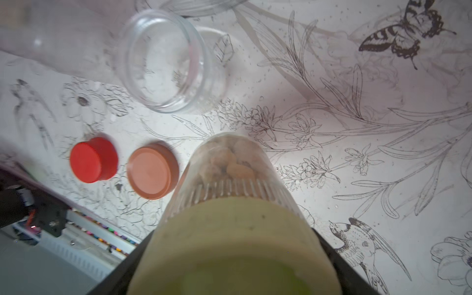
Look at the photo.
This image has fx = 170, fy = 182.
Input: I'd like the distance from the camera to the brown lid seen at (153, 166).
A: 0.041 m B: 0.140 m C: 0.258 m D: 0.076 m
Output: C
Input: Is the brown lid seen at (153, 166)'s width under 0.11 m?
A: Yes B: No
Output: A
